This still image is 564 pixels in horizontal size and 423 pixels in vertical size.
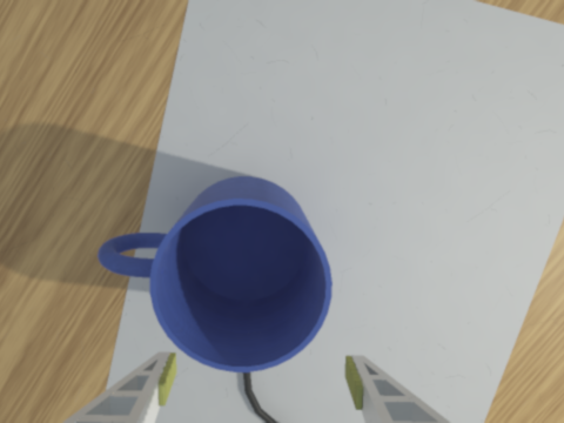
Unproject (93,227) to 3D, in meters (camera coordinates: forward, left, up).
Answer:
(0.304, 0.127, -0.011)

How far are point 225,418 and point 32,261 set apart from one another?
176 mm

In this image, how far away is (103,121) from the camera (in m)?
0.292

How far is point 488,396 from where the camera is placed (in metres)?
0.343

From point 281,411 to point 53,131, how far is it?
25.0 cm

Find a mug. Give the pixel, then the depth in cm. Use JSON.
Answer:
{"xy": [234, 276], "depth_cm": 31.1}

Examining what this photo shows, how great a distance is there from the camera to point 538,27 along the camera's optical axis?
29.6cm

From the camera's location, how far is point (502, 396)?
344mm

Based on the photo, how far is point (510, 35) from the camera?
11.67 inches

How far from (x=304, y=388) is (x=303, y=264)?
0.316 ft

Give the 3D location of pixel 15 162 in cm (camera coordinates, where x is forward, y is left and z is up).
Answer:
(29.3, 17.5, 3.2)

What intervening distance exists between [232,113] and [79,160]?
0.343ft

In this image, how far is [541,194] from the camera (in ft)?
1.039

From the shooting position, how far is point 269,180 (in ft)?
0.999

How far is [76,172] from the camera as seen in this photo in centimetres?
29.7

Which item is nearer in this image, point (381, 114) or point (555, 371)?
point (381, 114)

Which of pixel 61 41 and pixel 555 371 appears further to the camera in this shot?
pixel 555 371

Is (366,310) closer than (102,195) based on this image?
No
